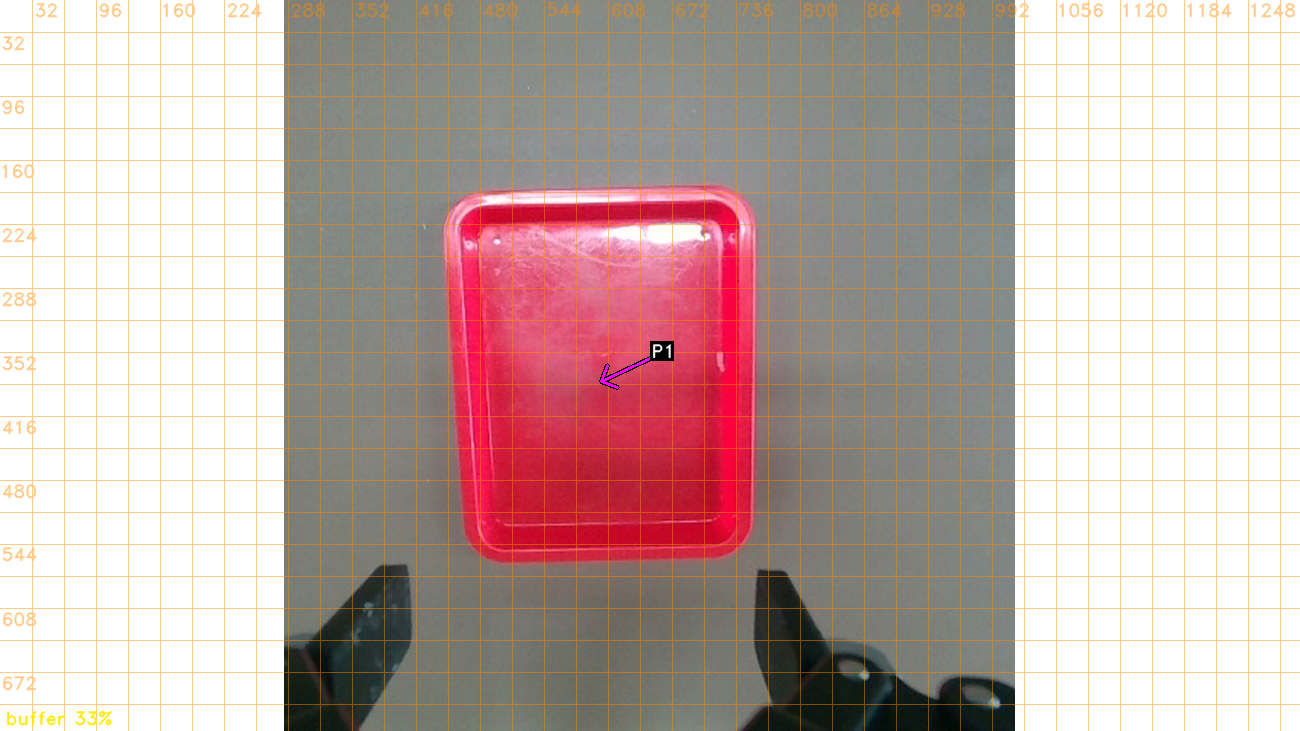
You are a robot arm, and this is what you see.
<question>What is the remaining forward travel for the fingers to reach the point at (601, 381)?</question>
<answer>Around 15.2 inches forward.</answer>
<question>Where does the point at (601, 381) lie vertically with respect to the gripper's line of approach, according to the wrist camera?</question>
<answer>Looks like 0.1 inches up.</answer>
